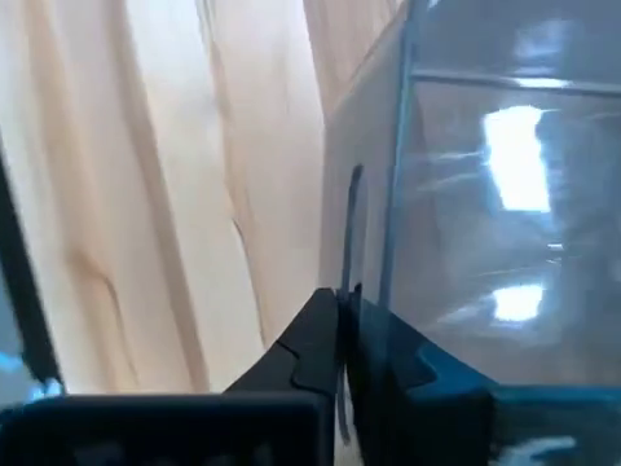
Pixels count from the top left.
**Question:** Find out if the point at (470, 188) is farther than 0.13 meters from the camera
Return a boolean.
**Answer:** True

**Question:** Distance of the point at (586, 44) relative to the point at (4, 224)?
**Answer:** 0.313 meters

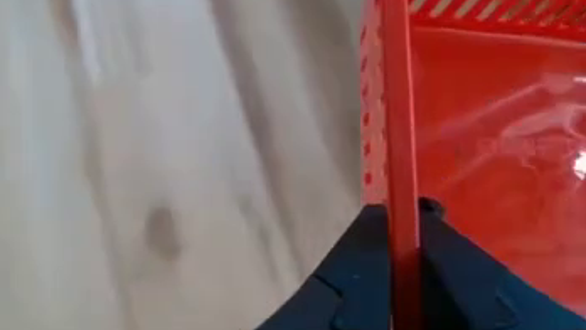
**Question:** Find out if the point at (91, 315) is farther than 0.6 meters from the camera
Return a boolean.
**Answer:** False

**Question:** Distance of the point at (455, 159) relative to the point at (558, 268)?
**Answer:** 0.054 meters

